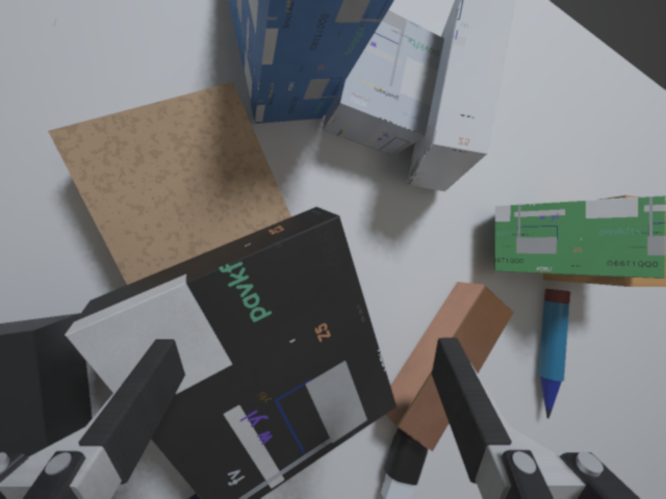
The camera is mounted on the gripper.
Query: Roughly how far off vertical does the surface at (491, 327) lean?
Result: 90°
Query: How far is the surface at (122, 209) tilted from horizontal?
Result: 0°
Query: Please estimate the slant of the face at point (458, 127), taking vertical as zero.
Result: 70°
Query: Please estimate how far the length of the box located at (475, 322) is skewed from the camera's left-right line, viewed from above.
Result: 52°
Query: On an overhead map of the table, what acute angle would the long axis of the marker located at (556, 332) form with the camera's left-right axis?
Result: 83°
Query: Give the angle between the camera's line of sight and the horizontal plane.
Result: 73°
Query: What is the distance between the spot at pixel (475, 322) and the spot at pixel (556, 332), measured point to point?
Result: 101 mm
